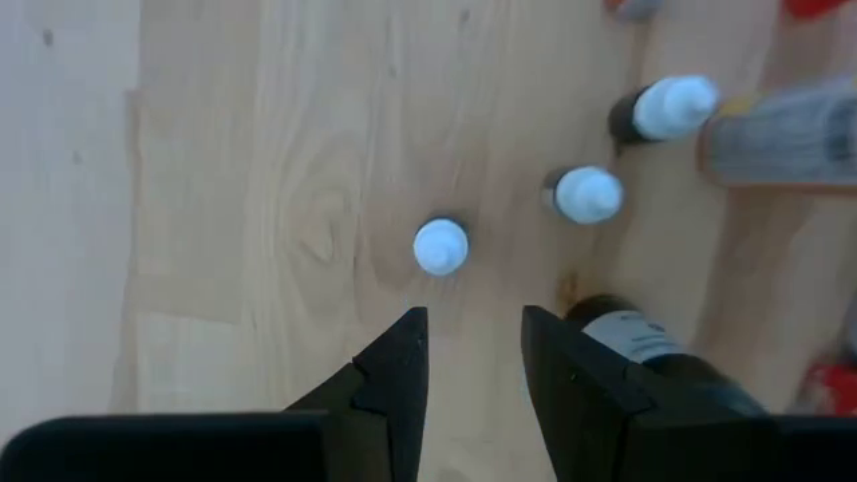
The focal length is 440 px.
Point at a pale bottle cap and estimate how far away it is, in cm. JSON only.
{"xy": [442, 247], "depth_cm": 14.3}
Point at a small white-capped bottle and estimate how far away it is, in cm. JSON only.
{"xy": [659, 114], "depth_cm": 12.7}
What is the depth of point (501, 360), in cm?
18.3
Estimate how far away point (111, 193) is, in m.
0.179
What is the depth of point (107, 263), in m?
0.185
